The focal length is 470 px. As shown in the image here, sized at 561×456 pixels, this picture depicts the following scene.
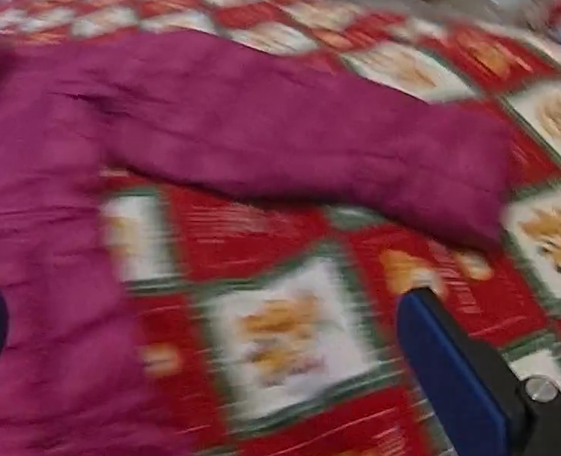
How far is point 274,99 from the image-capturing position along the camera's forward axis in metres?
0.37

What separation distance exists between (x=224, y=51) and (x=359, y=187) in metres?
0.21

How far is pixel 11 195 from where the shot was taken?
0.31 m

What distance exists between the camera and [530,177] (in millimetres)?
306

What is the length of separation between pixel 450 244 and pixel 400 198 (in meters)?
0.04

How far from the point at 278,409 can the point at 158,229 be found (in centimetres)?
14.6

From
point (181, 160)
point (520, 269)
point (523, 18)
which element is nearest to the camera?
point (520, 269)

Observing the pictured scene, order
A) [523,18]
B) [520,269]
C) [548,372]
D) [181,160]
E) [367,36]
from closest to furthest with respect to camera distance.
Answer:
[548,372], [520,269], [181,160], [367,36], [523,18]

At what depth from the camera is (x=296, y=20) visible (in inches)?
21.66

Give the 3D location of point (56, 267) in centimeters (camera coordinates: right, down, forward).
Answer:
(-13.7, 2.8, 26.6)

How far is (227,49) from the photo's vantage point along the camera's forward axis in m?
0.41

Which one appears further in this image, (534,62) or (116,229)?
(534,62)

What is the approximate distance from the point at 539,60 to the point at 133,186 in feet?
1.30

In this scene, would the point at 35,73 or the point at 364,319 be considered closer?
the point at 364,319

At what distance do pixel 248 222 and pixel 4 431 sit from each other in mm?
195

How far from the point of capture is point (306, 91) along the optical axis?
0.37 m

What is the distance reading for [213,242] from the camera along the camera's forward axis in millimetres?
295

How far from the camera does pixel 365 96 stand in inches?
13.71

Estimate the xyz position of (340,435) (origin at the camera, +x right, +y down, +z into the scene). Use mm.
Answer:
(31, 98, 205)

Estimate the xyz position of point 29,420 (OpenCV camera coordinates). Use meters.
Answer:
(-0.120, 0.103, 0.197)

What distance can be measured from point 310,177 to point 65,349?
179 millimetres

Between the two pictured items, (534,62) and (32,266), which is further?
(534,62)

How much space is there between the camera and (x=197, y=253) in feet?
0.95
